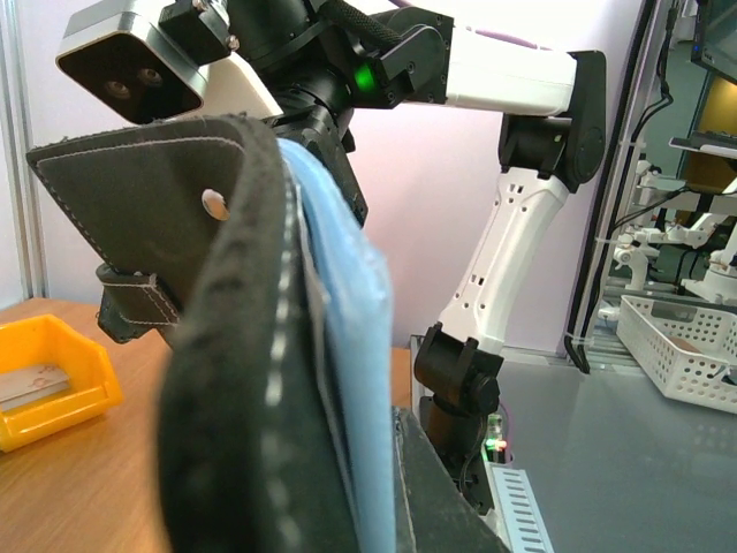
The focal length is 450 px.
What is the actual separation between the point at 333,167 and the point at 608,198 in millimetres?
661

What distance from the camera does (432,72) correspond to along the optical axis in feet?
0.950

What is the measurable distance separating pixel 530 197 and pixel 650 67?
0.394 meters

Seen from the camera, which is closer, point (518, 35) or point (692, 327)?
point (518, 35)

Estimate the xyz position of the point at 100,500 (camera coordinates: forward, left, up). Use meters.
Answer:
(0.418, 0.247, -0.213)

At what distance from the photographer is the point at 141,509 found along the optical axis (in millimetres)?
413

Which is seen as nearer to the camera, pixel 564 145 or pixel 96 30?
pixel 96 30

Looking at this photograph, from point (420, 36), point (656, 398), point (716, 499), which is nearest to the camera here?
point (420, 36)

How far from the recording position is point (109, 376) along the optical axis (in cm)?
52.1

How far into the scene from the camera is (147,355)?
0.673m

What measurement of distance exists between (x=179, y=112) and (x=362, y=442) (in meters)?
0.171

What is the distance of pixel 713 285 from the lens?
1173 mm

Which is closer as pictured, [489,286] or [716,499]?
[489,286]

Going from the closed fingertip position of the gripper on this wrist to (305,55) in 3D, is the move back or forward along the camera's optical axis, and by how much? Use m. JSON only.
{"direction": "forward", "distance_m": 0.167}

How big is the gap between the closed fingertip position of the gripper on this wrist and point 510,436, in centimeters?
53.9

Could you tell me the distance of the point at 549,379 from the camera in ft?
2.377

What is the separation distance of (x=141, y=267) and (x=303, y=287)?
0.088 metres

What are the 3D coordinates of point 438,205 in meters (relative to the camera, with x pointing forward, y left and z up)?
(0.758, -0.123, 0.113)

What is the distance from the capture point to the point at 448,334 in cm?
47.9

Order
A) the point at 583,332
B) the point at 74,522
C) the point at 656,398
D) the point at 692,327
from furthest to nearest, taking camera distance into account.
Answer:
the point at 692,327 > the point at 583,332 > the point at 656,398 > the point at 74,522

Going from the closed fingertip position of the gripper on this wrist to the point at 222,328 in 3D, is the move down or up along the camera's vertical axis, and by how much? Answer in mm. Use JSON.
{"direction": "up", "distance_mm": 28}

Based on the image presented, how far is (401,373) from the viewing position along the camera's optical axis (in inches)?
27.76

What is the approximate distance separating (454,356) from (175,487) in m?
0.447

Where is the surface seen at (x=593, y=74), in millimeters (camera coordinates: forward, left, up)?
(410, -210, 182)

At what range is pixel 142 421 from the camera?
530 millimetres

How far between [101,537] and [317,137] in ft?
1.324

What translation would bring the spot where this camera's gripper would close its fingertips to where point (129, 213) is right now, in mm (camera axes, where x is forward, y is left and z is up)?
(18, 60, 49)
